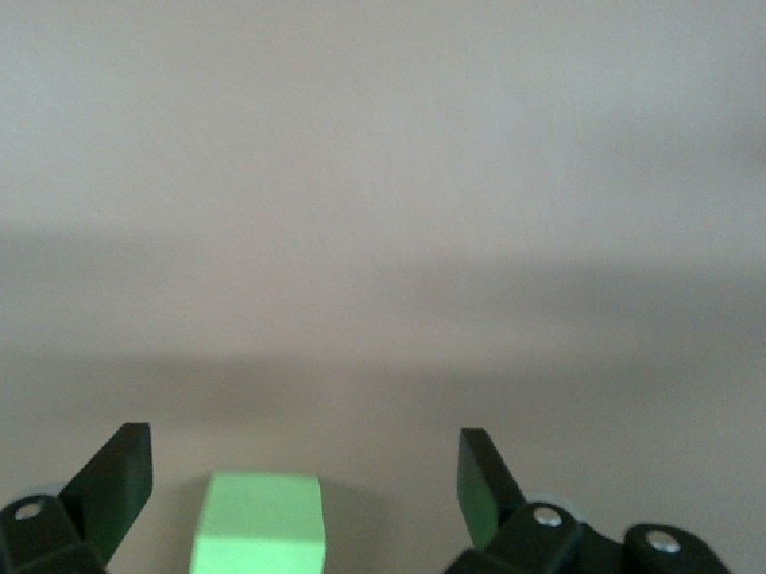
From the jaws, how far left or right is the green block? 1 inch to the left.
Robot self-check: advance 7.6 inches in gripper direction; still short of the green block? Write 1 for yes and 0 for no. 0
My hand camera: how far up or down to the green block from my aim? 3 inches down.
